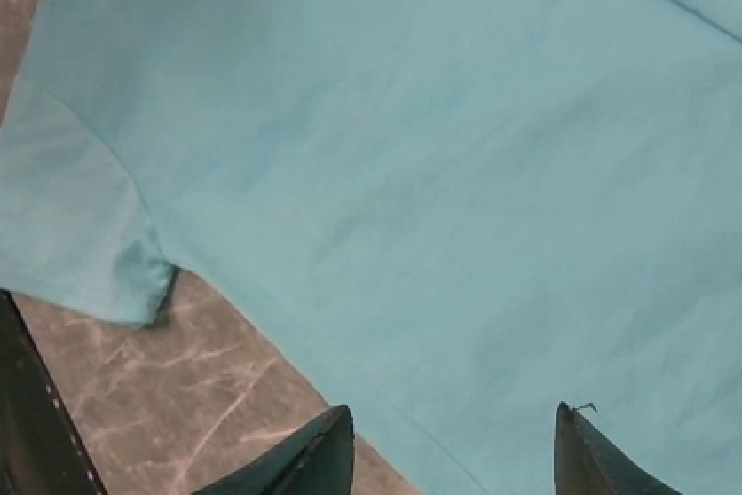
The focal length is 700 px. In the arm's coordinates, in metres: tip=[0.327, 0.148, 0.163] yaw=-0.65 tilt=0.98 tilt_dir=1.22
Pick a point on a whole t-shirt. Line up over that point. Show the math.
Whole t-shirt: at (684, 174)
Going straight down, the gripper lands at: (613, 398)
Gap right in the picture ≈ 0.030 m
Gap up in the picture ≈ 0.089 m
Picture right, in the arm's axes = (cos(yaw), sin(yaw)) = (cos(-0.65), sin(-0.65)) = (0.796, -0.605)
Picture up, in the arm's axes = (-sin(yaw), cos(yaw)) = (0.605, 0.796)
Move = gap right · picture right + gap up · picture up = 0.030 · (0.796, -0.605) + 0.089 · (0.605, 0.796) = (0.078, 0.053) m
Target = tip + move = (0.327, 0.148) + (0.078, 0.053) = (0.405, 0.201) m
Distance to move = √(0.078² + 0.053²) = 0.094 m
Lined up before moving (within 0.02 m)? 0.094 ≥ 0.02, so no
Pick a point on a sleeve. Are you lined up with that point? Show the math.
Sleeve: at (64, 235)
Going straight down, the gripper lands at: (613, 398)
Gap right in the picture ≈ -0.326 m
Gap up in the picture ≈ 0.091 m
Picture right, in the arm's axes = (cos(yaw), sin(yaw)) = (cos(-0.65), sin(-0.65)) = (0.796, -0.605)
Picture up, in the arm's axes = (-sin(yaw), cos(yaw)) = (0.605, 0.796)
Move = gap right · picture right + gap up · picture up = -0.326 · (0.796, -0.605) + 0.091 · (0.605, 0.796) = (-0.204, 0.270) m
Target = tip + move = (0.327, 0.148) + (-0.204, 0.270) = (0.123, 0.418) m
Distance to move = √((-0.204)² + 0.270²) = 0.338 m
Lined up (within 0.02 m)? 0.338 ≥ 0.02, so no
